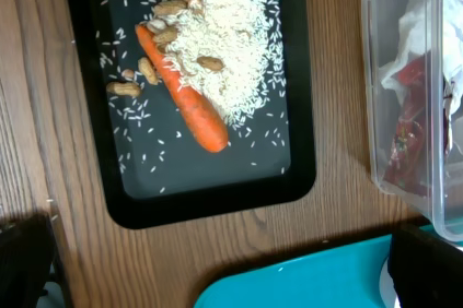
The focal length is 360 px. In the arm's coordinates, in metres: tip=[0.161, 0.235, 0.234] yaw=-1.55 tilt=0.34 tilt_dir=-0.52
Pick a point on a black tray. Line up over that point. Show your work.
Black tray: pixel (203, 184)
Going straight down, the gripper lands at: (174, 107)
Gap right in the image ~ 0.026 m
Gap up in the image ~ -0.076 m
Image right, in the arm's axes = (cos(yaw), sin(yaw)) = (cos(-1.55), sin(-1.55)) = (0.021, -1.000)
Image up, in the arm's axes = (-sin(yaw), cos(yaw)) = (1.000, 0.021)
Move = gap right * image right + gap up * image up = 0.026 * (0.021, -1.000) + (-0.076) * (1.000, 0.021) = (-0.075, -0.028) m
New position = tip + move = (0.161, 0.235) + (-0.075, -0.028) = (0.086, 0.207) m
Distance to move = sqrt((-0.075)**2 + (-0.028)**2) = 0.080 m
Lined up before moving (within 0.02 m)? 0.080 >= 0.02, so no
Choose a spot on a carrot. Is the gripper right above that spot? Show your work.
Carrot: pixel (205, 123)
Going straight down, the gripper lands at: (174, 107)
Gap right in the image ~ 0.025 m
Gap up in the image ~ -0.012 m
Image right, in the arm's axes = (cos(yaw), sin(yaw)) = (cos(-1.55), sin(-1.55)) = (0.021, -1.000)
Image up, in the arm's axes = (-sin(yaw), cos(yaw)) = (1.000, 0.021)
Move = gap right * image right + gap up * image up = 0.025 * (0.021, -1.000) + (-0.012) * (1.000, 0.021) = (-0.011, -0.025) m
New position = tip + move = (0.161, 0.235) + (-0.011, -0.025) = (0.150, 0.210) m
Distance to move = sqrt((-0.011)**2 + (-0.025)**2) = 0.027 m
Lined up (within 0.02 m)? 0.027 >= 0.02, so no
